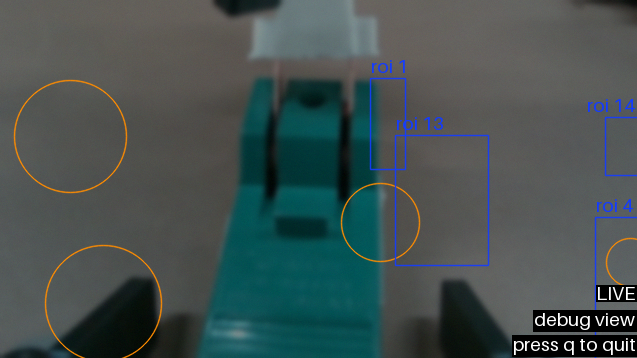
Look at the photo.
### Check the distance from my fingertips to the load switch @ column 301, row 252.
4.5 centimetres

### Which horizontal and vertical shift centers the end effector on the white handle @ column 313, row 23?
0.5 centimetres right, 9.5 centimetres up

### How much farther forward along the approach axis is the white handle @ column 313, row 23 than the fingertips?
0.9 centimetres

